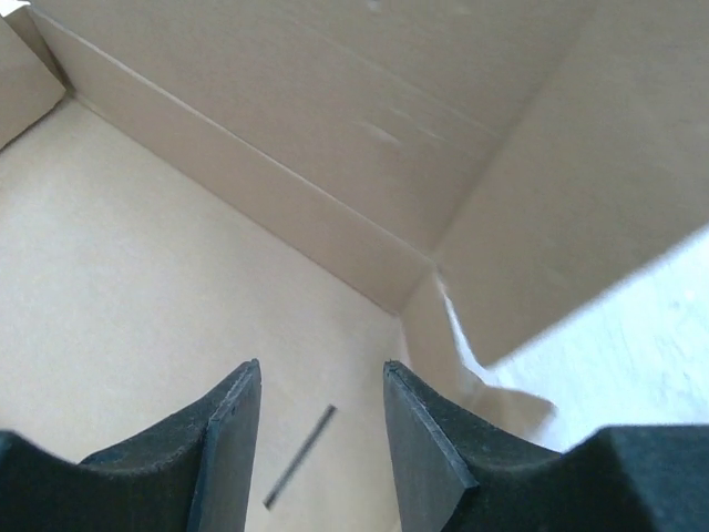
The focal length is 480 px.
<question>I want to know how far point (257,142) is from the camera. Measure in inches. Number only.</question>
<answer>9</answer>
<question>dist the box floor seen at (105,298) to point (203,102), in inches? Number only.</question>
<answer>5</answer>
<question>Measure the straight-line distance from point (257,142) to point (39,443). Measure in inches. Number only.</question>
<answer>8</answer>
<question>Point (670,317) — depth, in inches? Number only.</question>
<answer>12</answer>
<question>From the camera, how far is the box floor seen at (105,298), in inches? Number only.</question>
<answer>10</answer>
